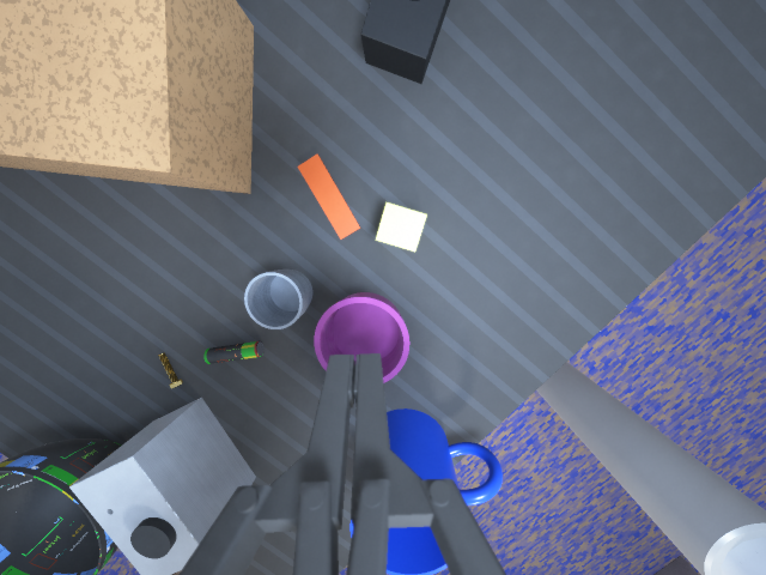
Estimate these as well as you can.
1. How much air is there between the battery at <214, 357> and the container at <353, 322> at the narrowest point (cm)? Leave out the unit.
6.1
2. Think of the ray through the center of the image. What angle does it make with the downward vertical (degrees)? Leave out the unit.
11
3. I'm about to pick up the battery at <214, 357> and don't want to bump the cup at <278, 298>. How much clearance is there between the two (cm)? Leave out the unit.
3.3
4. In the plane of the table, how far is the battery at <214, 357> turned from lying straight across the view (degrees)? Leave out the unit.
9
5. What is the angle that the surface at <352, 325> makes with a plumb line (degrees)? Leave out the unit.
90
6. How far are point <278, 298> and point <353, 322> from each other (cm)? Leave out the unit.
7.1
